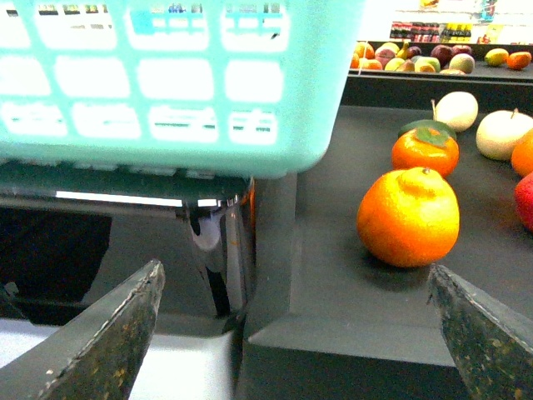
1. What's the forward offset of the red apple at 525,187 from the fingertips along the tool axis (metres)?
Estimated 0.218 metres.
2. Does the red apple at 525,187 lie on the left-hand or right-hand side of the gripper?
I'm going with right.
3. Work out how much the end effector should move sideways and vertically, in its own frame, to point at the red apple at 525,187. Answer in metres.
Move 0.253 metres right and 0.083 metres down.
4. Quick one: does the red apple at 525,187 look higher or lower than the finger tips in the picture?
In the picture, the red apple at 525,187 appears higher than the finger tips.
